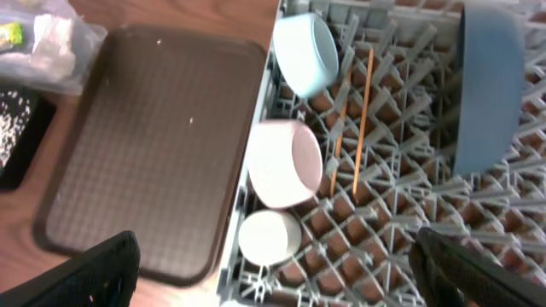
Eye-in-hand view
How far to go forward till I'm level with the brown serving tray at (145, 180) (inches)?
12.3 inches in the pointing direction.
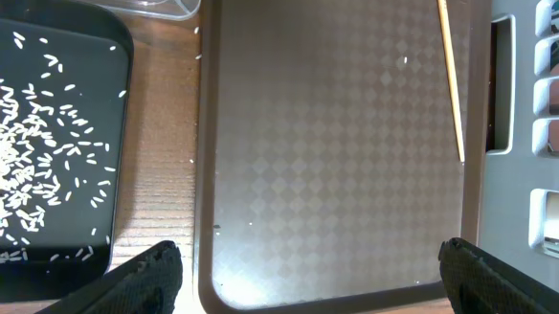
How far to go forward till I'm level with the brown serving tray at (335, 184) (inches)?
7.1 inches in the pointing direction.
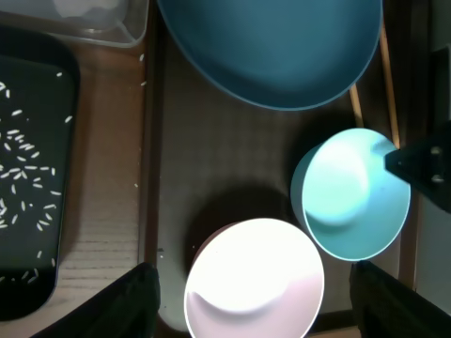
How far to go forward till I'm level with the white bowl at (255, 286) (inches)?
5.3 inches in the pointing direction.
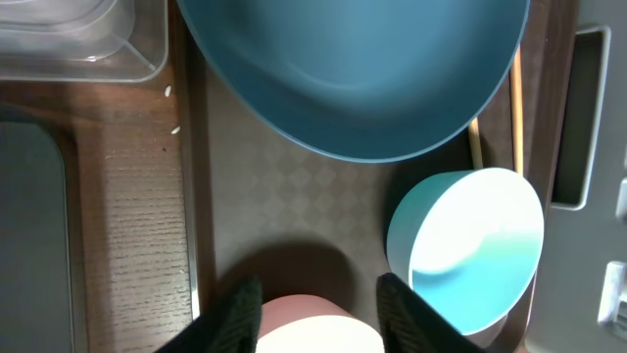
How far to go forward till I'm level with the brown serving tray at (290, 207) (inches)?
4.3 inches in the pointing direction.
